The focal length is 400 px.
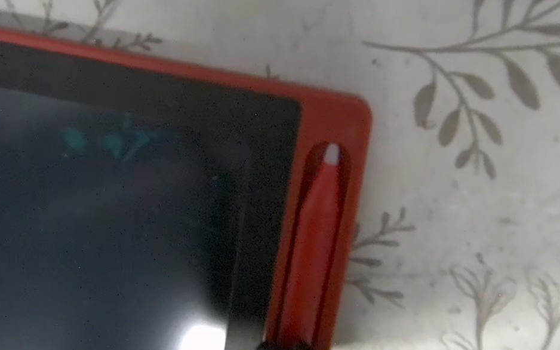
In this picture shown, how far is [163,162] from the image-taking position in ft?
0.293

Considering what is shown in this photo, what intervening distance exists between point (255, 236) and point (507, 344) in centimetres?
6.6

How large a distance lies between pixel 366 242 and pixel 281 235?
0.020 m

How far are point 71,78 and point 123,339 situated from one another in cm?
6.0

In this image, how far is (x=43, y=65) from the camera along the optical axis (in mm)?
85

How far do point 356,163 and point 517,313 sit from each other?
0.173 feet

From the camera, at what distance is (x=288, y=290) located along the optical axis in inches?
3.77

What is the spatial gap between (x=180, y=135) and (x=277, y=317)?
47 mm

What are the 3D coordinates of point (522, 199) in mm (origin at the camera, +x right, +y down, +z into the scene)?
(54, 5, 89)

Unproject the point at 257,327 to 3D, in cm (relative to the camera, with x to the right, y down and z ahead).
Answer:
(-0.5, 3.4, 10.1)

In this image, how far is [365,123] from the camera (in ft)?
0.281

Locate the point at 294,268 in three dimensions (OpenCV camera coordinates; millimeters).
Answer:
(3, 20, 94)

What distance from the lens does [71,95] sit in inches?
3.39

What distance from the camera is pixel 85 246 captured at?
0.318ft

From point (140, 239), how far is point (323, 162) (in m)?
0.045

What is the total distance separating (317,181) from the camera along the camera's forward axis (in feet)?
0.292

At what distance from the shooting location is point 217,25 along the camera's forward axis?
84 millimetres

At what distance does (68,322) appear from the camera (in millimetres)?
103
